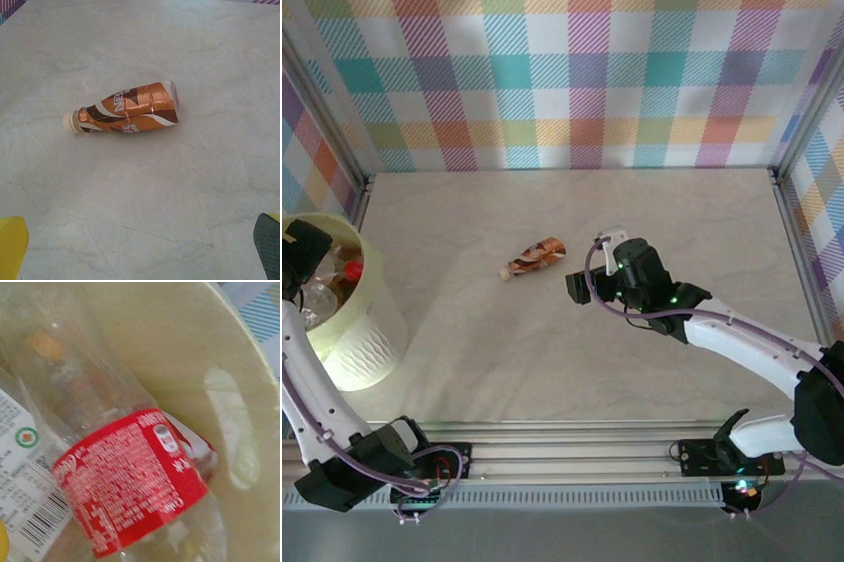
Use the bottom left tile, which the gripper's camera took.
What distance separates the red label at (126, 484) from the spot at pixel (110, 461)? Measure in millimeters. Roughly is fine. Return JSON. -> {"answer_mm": 11}
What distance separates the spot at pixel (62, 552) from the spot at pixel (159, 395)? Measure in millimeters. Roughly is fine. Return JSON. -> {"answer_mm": 149}
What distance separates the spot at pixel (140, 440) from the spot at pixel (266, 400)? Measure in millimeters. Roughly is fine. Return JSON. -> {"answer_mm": 97}
